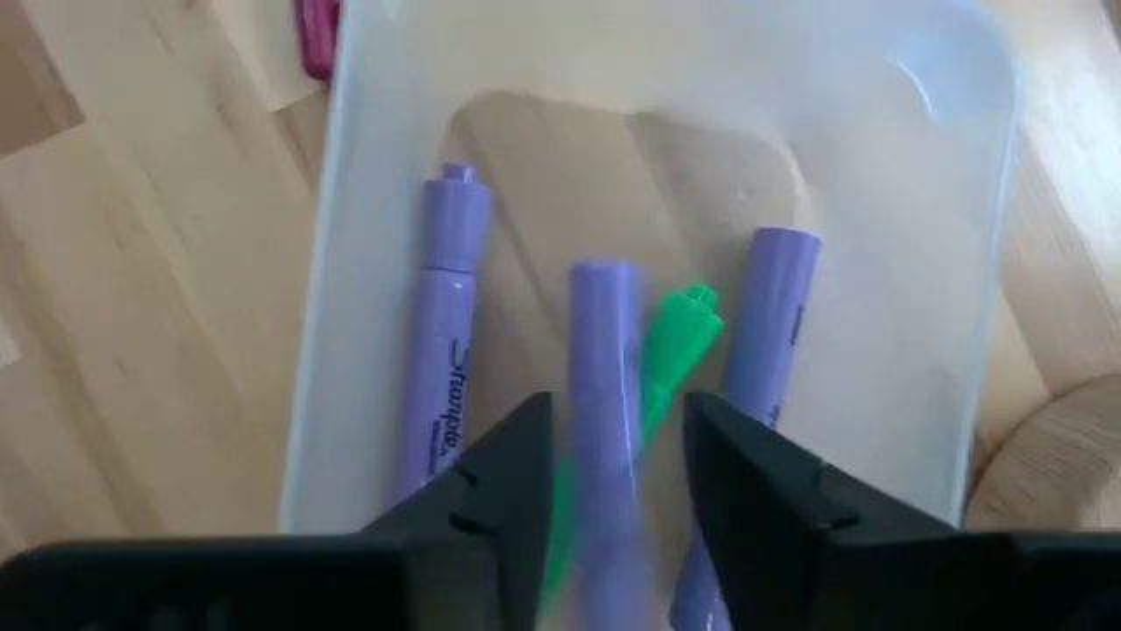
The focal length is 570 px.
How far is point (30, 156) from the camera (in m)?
0.15
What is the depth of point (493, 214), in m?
0.16
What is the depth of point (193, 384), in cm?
15.5
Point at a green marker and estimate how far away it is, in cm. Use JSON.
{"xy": [687, 326], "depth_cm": 14.7}
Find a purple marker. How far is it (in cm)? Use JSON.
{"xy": [458, 198], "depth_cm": 14.6}
